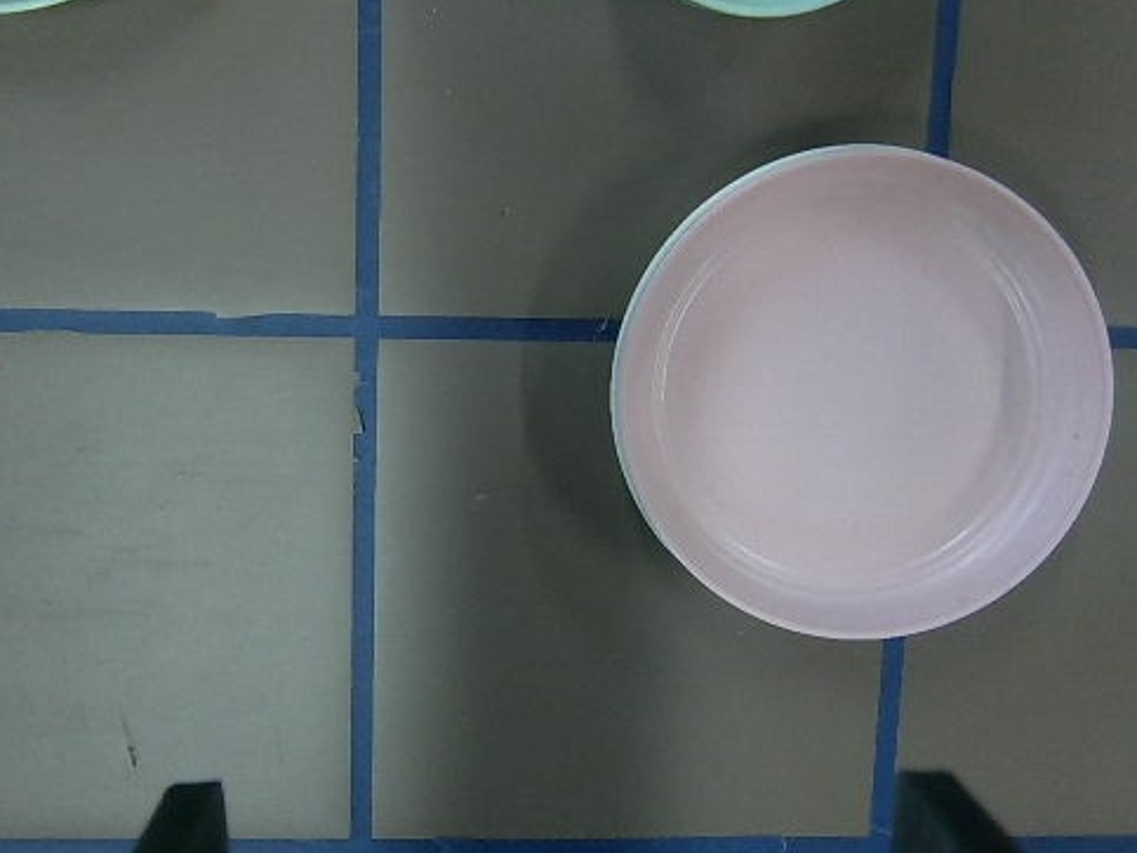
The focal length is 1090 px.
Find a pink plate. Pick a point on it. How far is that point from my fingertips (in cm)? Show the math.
Where the fingertips would meet: at (552, 801), depth ≈ 16.0 cm
Pink plate: at (867, 387), depth ≈ 47.3 cm
Ahead = object depth − fingertip depth = 47.3 − 16.0 = 31.3 cm
Right of the fingertips ≈ 16.1 cm
Down from the fingertips ≈ -6.7 cm
Distance = √(ahead² + right² + down²) = √(31.3² + 16.1² + (-6.7)²) = 35.8 cm
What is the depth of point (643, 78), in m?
0.458
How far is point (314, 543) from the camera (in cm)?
48.1
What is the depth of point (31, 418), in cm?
46.8
